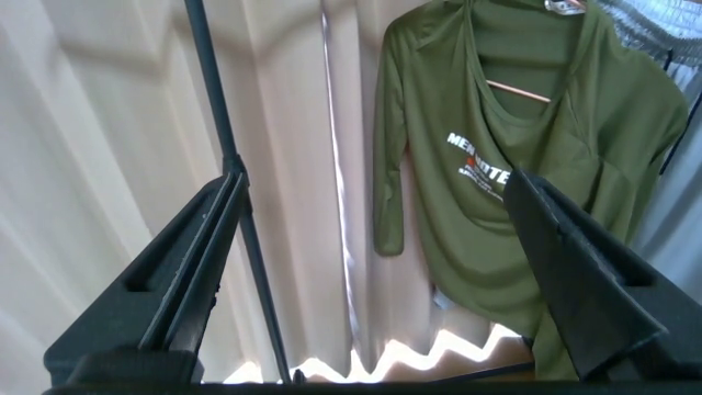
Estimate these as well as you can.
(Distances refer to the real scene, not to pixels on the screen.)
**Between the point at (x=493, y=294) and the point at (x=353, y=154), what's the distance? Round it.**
39 centimetres

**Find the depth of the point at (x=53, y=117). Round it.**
64 centimetres

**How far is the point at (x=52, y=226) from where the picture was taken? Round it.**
74 centimetres

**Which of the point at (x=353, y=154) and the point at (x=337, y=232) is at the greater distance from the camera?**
the point at (x=337, y=232)

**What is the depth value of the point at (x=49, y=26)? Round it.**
52 centimetres

